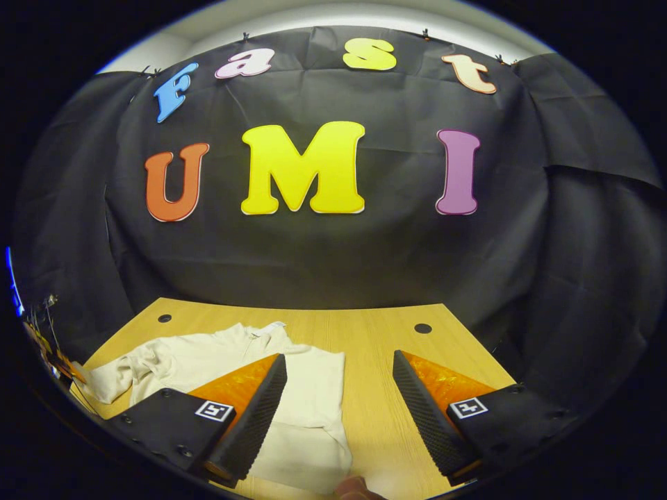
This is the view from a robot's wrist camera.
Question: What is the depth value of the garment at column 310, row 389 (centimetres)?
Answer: Depth: 37.8 centimetres.

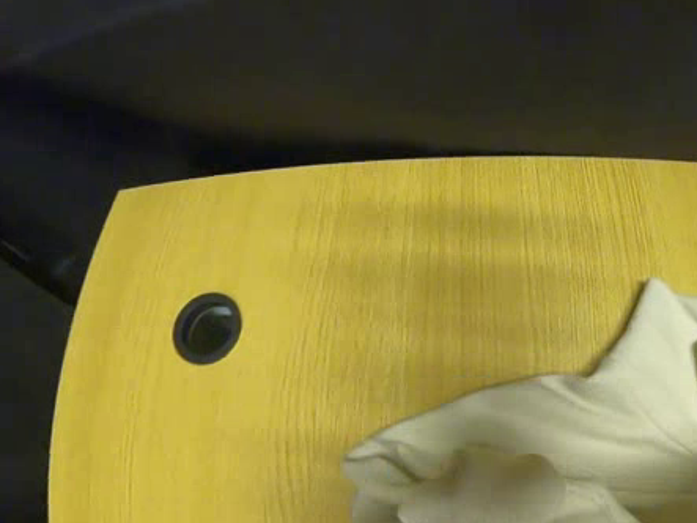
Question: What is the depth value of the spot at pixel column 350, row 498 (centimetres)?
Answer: Depth: 28.3 centimetres.

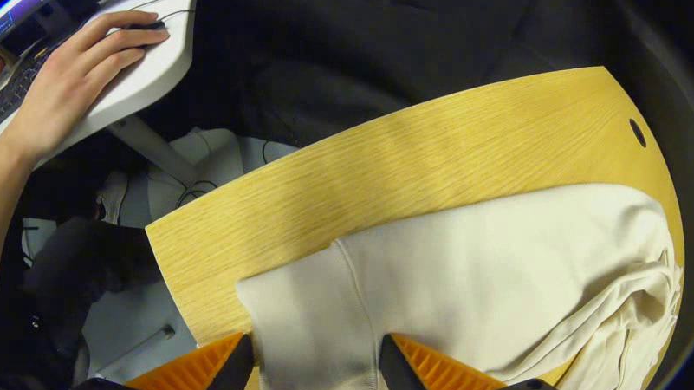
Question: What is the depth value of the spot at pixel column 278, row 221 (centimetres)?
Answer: Depth: 13.9 centimetres.

